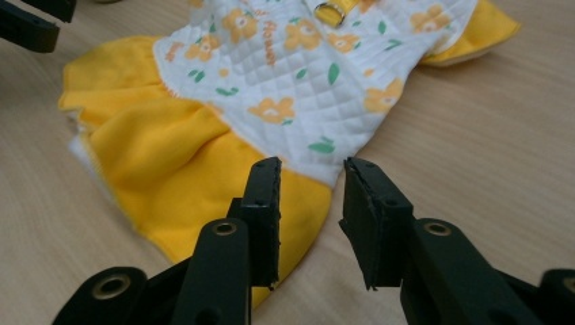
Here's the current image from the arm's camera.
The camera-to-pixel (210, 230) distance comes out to 68 millimetres.
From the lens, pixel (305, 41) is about 187 millimetres away.
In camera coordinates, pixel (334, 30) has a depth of 232 millimetres.
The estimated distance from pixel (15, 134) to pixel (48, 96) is 39 millimetres.
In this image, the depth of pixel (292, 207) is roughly 137 millimetres.
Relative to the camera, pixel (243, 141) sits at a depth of 158 millimetres.
